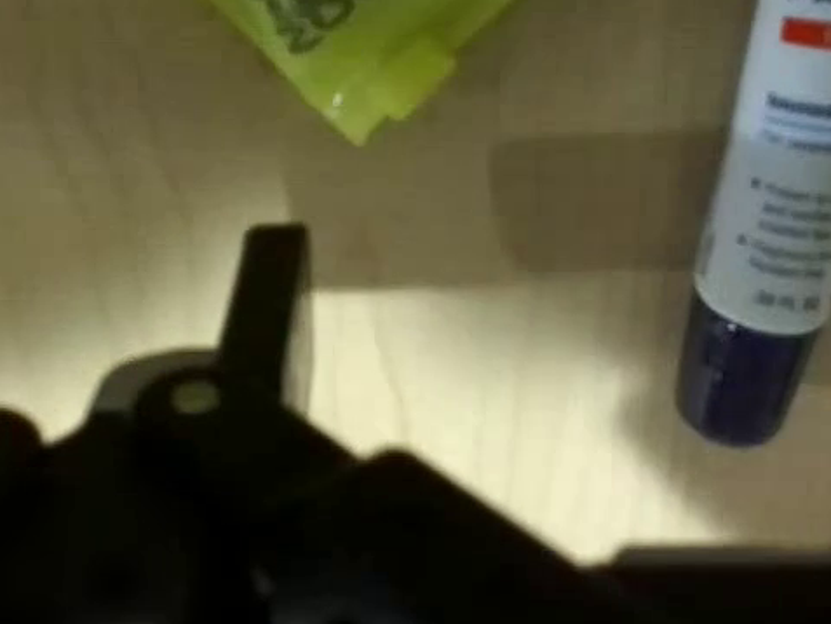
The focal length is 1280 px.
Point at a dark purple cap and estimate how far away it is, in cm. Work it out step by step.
Location: (744, 361)
Edge pixels: (681, 360), (791, 395)
Apparent span = sqrt((791 - 681)^2 + (395 - 360)^2) = 115 px
Actual span ≈ 1.5 cm
Distance from the camera = focal length * actual span / apparent span = 1280 * 1.5 / 115 = 16.7 cm
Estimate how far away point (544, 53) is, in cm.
17.1
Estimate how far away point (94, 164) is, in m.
0.178
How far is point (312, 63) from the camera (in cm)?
16.1
